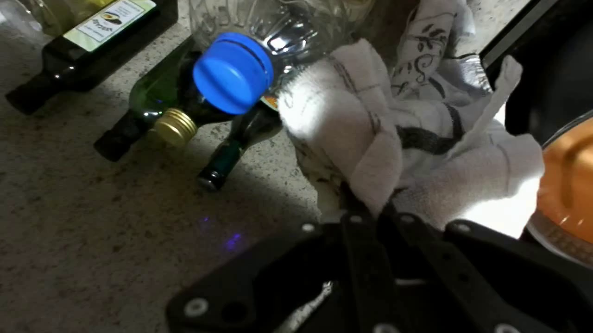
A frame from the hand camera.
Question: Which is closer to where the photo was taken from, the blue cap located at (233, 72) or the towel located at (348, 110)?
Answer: towel

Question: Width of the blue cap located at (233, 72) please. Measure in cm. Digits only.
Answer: 3.9

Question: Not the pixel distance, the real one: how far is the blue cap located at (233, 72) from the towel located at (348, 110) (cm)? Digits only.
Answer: 7.1

